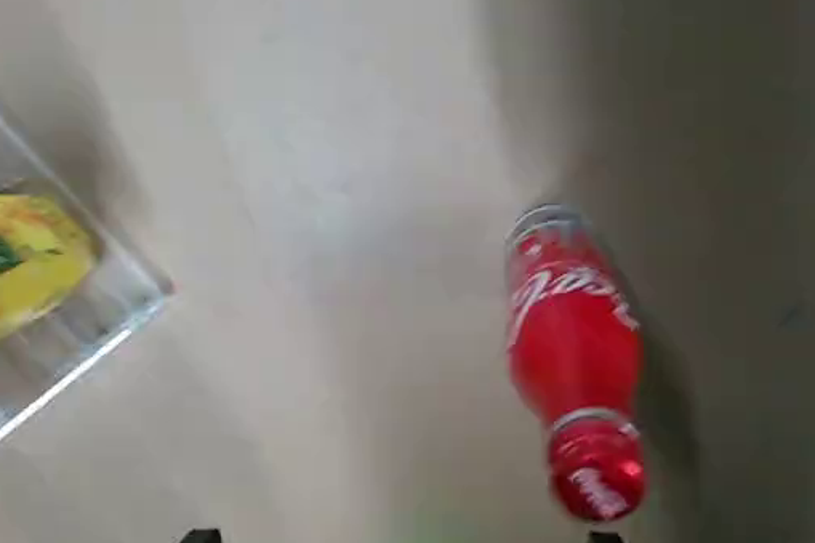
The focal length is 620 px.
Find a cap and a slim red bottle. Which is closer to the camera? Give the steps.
Cap: at (596, 471), depth ~ 17.5 cm
Slim red bottle: at (572, 335), depth ~ 22.0 cm
Compare the depths: 17.5 < 22.0
Answer: cap
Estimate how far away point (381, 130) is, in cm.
31.1
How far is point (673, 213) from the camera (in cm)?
31.8
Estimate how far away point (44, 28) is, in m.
0.302
